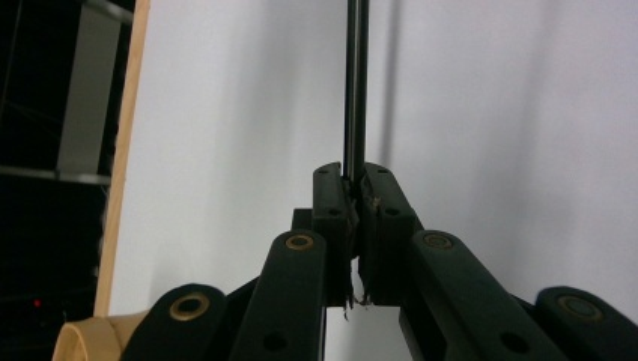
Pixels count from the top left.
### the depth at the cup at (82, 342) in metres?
Roughly 0.195 meters

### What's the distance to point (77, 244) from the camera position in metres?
Roughly 1.729 meters

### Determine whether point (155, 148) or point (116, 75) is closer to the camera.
Point (155, 148)

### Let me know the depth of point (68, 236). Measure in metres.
Roughly 1.696 meters

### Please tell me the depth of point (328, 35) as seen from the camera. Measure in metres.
Roughly 0.201 meters

